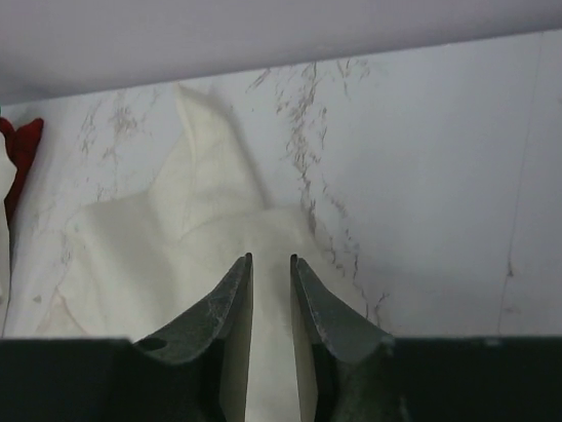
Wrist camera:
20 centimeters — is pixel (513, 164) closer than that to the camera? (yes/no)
Yes.
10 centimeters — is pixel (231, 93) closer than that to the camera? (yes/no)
No.
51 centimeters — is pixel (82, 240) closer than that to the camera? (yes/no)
Yes.
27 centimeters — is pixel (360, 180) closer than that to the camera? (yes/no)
Yes.
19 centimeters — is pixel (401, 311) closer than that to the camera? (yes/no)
Yes.
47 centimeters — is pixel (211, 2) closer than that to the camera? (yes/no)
Yes.
